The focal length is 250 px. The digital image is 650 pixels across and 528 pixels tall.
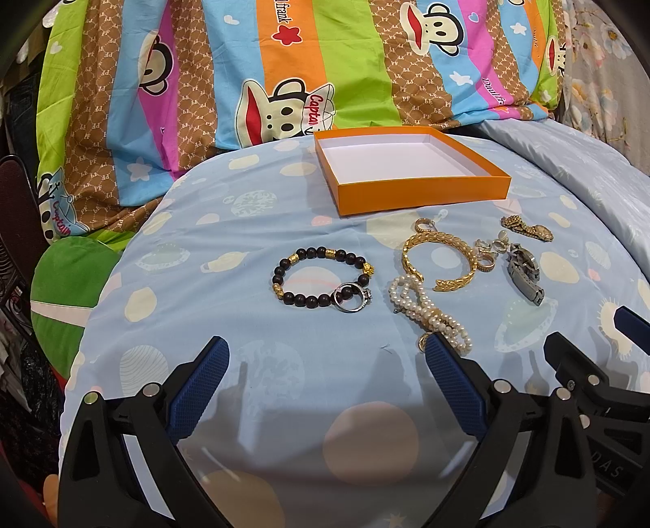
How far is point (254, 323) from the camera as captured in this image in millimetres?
154

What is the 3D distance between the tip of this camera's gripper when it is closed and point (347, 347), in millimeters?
20

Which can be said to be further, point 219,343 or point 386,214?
point 386,214

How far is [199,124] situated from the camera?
43.5cm

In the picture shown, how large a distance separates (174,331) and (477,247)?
24.3 cm

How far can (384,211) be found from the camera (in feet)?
0.760

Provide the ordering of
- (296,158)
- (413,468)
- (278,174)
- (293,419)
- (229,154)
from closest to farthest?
(413,468), (293,419), (278,174), (296,158), (229,154)

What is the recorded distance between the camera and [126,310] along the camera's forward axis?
16.5cm

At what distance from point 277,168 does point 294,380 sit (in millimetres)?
286

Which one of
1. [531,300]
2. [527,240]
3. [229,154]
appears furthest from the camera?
[229,154]

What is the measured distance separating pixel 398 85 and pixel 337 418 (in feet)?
1.998

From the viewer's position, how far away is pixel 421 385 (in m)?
0.115

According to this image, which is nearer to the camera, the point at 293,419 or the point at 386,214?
the point at 293,419

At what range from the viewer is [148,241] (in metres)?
0.237

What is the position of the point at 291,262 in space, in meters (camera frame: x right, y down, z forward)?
(-0.026, -0.001, 0.188)

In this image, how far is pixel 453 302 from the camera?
0.489ft

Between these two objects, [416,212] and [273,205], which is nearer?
[416,212]

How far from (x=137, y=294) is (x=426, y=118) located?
0.609 m

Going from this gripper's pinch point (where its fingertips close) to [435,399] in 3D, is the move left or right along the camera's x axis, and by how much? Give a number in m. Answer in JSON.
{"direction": "right", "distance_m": 0.058}

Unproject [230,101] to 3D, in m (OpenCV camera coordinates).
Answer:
(-0.198, -0.339, 0.414)

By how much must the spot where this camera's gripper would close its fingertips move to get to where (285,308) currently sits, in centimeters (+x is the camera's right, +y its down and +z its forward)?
(-2.6, -0.5, 3.0)

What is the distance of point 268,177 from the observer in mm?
306

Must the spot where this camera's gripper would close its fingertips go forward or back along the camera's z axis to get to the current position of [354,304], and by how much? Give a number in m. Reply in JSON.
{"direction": "forward", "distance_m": 0.028}

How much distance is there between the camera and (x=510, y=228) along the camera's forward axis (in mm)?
198

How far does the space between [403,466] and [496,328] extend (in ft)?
0.335

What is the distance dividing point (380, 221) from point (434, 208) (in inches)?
2.47

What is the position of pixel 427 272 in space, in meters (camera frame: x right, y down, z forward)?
(0.075, 0.006, 0.170)
